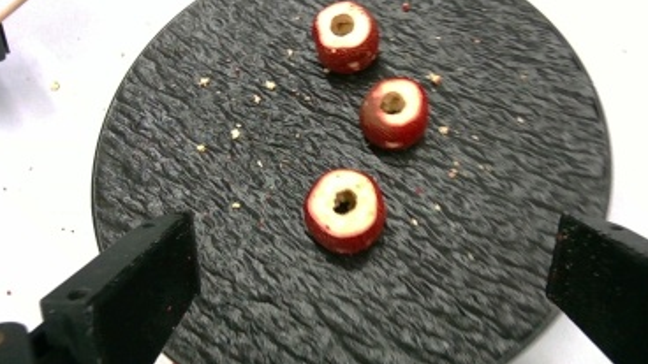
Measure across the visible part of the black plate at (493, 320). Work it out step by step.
True size ≈ 19.9 cm
Edge pixels: (92, 196), (608, 196)
Size in pixels = 608 − 92 = 516 px
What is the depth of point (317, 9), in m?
0.190
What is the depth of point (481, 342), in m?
0.124
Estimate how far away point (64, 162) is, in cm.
19.4
